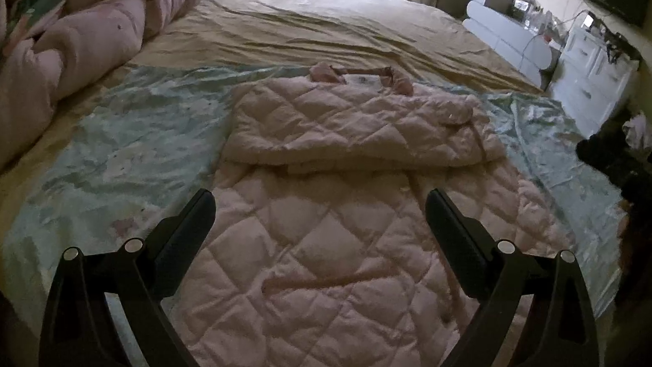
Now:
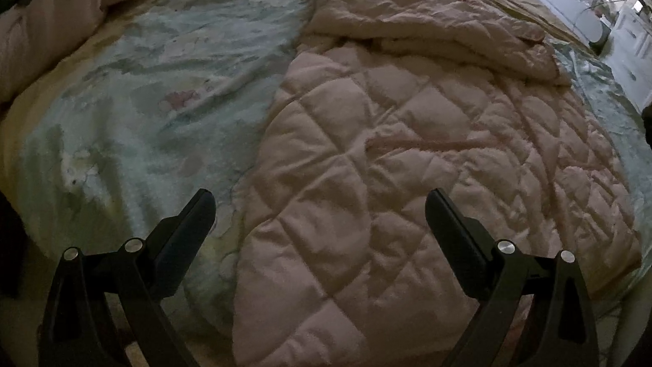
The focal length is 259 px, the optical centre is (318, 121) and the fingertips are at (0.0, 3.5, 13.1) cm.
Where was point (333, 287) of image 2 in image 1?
out of view
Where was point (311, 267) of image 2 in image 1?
out of view
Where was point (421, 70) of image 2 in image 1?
[324, 196]
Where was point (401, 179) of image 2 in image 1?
[287, 316]
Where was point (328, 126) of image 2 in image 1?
[231, 272]
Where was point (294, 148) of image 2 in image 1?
[205, 292]
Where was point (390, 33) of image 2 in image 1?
[295, 159]
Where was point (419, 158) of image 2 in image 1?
[304, 298]
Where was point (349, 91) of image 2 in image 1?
[250, 235]
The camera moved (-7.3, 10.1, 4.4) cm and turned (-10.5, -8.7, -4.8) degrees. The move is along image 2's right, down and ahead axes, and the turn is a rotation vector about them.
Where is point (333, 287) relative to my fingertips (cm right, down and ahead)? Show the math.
Match in image 1: out of view, so can't triangulate
Depth by eye ≈ 14.0 cm
Right of the camera ≈ 0.9 cm
Down from the camera ≈ 10.5 cm
Offset = (right, down, depth) − fingertips = (0.9, 10.5, 14.0) − (0.0, 3.5, 13.1) = (0.9, 7.0, 0.9) cm
Between the fingers? no
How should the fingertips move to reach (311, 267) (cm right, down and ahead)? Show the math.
Match in image 1: out of view, so can't triangulate
Depth by eye ≈ 14.7 cm
Right of the camera ≈ -0.5 cm
Down from the camera ≈ 9.3 cm
Offset = (right, down, depth) − fingertips = (-0.5, 9.3, 14.7) − (0.0, 3.5, 13.1) = (-0.5, 5.8, 1.6) cm
Between the fingers? no
